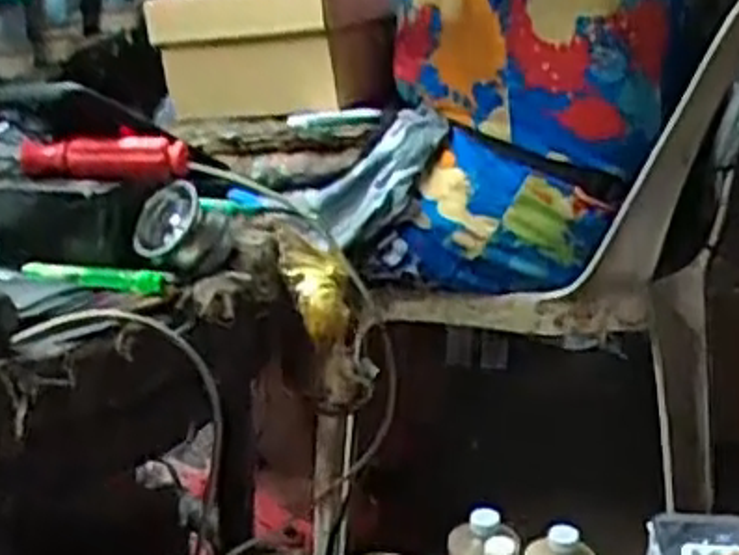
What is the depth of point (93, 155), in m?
0.57
